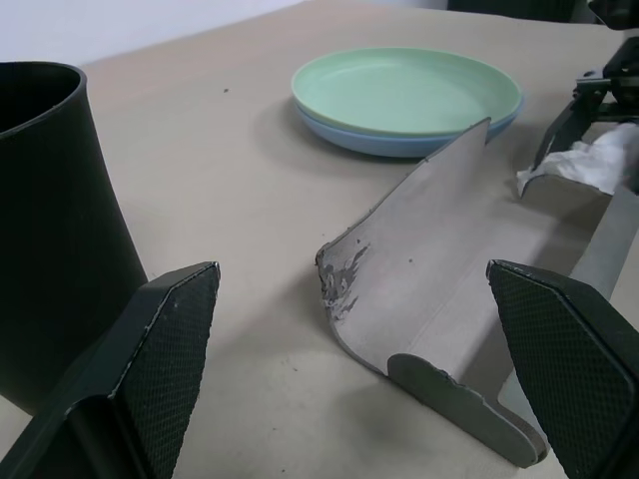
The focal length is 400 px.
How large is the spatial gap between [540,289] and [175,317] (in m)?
0.072

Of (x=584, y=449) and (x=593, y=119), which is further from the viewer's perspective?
(x=593, y=119)

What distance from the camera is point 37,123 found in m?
0.099

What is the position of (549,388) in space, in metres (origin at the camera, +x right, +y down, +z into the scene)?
(0.044, 0.029, 0.075)

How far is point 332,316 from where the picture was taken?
16.9cm

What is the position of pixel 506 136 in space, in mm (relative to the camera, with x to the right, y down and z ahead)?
(143, -81, 299)

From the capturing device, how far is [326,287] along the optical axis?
0.513 ft

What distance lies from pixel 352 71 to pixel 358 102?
8.0 cm

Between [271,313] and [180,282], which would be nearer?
[180,282]

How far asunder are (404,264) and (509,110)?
17.8 centimetres

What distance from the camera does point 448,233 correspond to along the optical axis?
21.8cm

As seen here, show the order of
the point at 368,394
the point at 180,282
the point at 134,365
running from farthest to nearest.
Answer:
1. the point at 368,394
2. the point at 180,282
3. the point at 134,365

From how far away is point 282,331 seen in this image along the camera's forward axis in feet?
0.576

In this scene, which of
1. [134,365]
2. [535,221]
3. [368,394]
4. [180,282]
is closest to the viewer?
[134,365]

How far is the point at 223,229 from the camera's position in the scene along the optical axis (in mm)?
239

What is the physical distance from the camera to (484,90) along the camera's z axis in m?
0.347

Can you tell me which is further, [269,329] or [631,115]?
[631,115]

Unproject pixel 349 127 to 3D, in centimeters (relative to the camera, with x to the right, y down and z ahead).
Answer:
(2.1, -8.1, 27.8)

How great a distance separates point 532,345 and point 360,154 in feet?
0.758

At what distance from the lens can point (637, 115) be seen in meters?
0.247

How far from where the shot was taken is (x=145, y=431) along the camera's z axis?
2.42 inches

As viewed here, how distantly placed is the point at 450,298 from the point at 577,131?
0.166 meters
